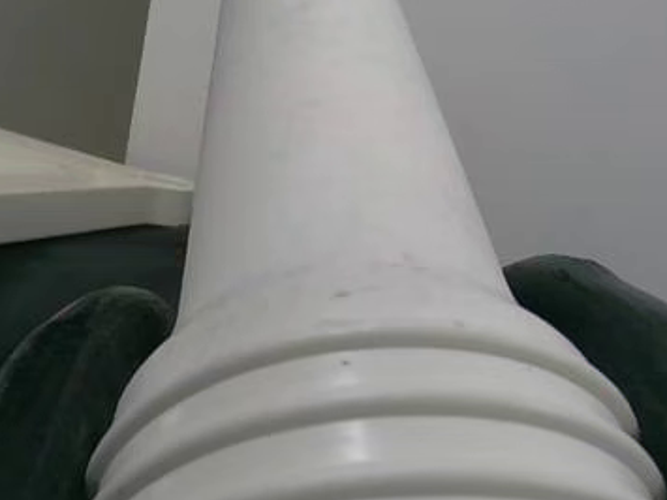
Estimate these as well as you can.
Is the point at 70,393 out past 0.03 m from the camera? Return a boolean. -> True
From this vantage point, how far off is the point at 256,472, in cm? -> It's roughly 5.8 cm from the lens.
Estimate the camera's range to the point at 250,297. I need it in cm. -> The point at 250,297 sits about 6.3 cm away.
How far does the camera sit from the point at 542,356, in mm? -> Around 62 mm.
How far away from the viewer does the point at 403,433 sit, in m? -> About 0.060 m.
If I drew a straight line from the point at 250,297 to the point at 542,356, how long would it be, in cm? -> Close to 2.4 cm.
